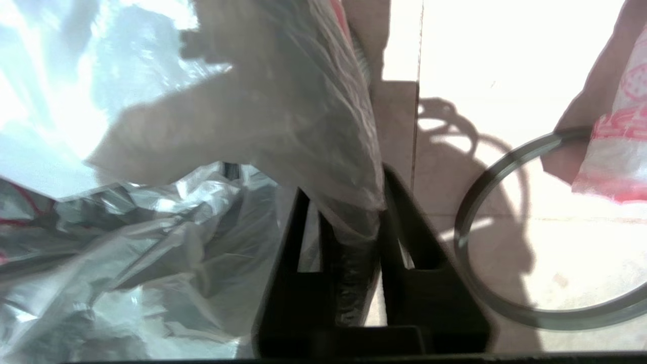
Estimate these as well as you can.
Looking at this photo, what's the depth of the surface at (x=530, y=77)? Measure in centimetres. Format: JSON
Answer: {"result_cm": 31}
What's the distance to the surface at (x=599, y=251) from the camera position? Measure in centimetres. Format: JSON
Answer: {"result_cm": 37}
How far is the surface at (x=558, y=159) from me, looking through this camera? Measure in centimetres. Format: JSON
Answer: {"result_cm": 34}
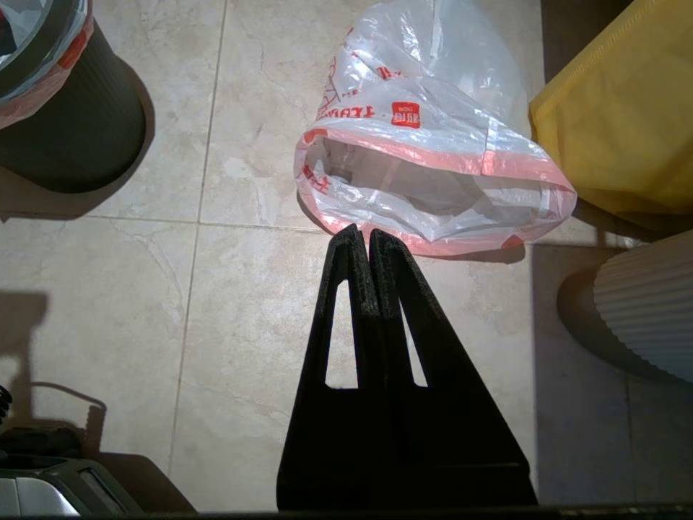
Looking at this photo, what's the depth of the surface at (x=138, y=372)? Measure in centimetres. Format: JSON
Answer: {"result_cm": 61}
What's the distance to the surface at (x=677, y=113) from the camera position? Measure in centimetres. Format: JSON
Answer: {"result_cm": 46}
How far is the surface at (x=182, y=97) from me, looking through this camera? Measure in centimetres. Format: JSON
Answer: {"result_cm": 69}
